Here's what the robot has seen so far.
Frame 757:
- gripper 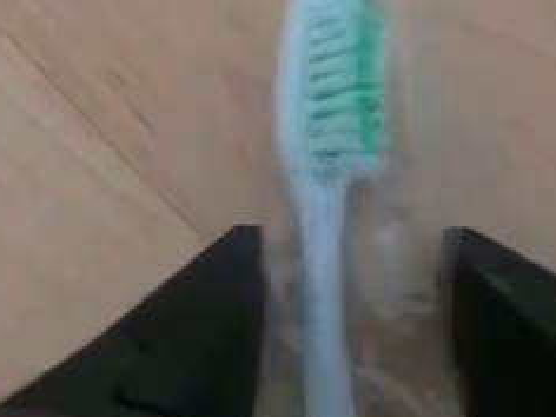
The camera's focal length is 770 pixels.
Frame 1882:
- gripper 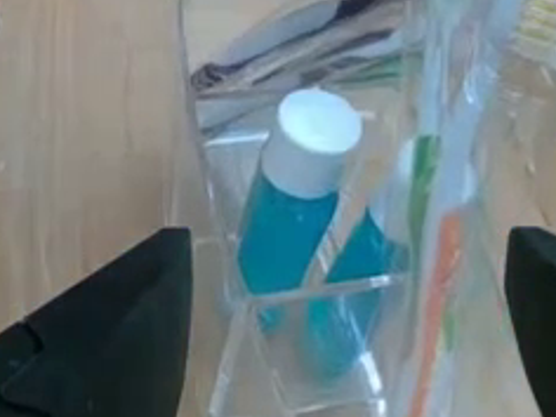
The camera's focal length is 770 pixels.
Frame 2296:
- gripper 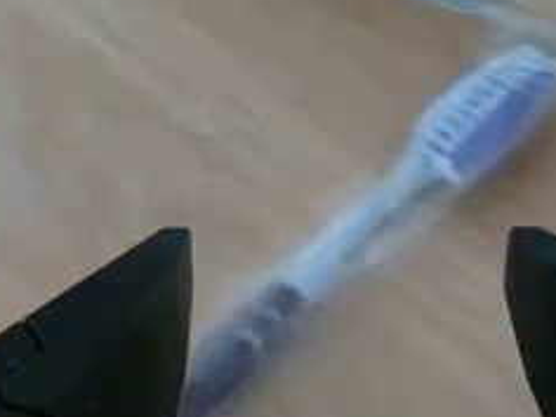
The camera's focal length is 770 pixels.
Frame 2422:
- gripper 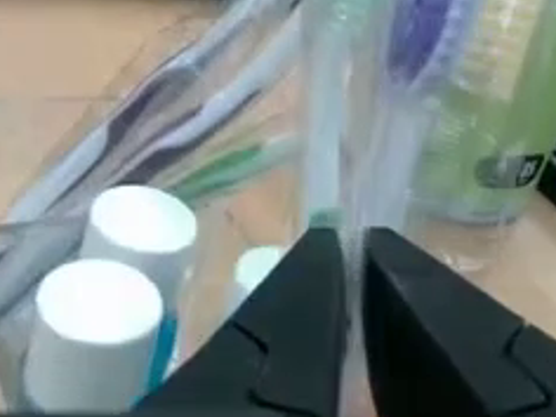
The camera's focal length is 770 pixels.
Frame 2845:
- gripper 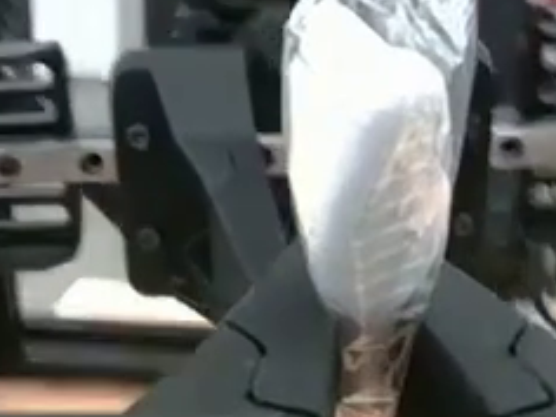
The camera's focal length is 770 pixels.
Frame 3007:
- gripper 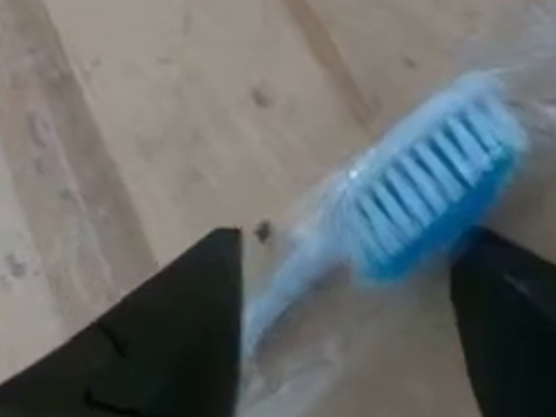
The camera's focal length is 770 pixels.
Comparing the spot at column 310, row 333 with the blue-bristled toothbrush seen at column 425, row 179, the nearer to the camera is the blue-bristled toothbrush seen at column 425, row 179.
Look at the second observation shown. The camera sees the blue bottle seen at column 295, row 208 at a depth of 194 mm.
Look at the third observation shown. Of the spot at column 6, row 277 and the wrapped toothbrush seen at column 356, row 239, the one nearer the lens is the wrapped toothbrush seen at column 356, row 239.
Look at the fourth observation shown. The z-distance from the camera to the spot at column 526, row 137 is 348 mm.
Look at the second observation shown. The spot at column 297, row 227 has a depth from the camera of 197 mm.
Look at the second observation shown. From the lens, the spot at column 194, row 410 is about 244 mm away.
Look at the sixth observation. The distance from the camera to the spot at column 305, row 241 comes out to 121 mm.
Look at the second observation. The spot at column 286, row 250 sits 201 mm from the camera.
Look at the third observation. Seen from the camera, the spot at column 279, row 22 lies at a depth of 187 mm.
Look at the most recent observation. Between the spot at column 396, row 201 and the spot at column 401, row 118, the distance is 18 mm.
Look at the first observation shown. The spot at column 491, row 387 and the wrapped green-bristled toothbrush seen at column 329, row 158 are 33 mm apart.
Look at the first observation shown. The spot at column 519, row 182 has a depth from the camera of 102 mm.
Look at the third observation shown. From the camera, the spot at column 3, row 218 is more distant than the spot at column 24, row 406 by 134 mm.
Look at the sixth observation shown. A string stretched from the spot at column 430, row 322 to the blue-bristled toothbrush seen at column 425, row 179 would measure 24 mm.
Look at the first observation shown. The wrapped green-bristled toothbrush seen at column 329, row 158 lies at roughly 97 mm from the camera.
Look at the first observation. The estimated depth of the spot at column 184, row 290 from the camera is 84 mm.
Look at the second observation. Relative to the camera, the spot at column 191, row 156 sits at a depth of 305 mm.
